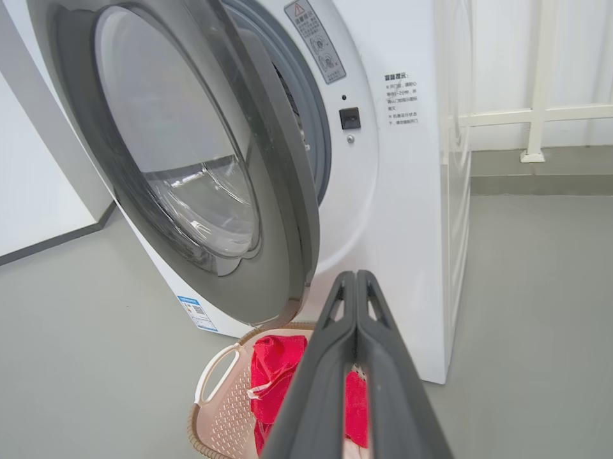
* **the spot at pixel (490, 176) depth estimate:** 0.981 metres
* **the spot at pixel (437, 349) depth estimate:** 0.459 metres
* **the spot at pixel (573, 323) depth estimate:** 0.543 metres
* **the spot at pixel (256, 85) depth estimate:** 0.211 metres
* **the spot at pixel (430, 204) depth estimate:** 0.338 metres
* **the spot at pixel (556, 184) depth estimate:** 0.919 metres
